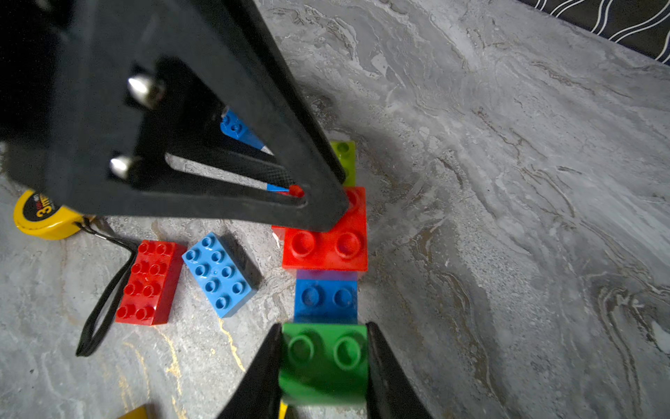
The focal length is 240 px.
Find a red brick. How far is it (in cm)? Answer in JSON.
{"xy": [326, 246], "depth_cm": 8.8}
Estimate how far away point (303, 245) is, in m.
0.09
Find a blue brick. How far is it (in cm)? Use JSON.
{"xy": [325, 299], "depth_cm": 10.2}
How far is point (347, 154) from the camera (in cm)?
14.1
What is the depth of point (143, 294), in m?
0.19
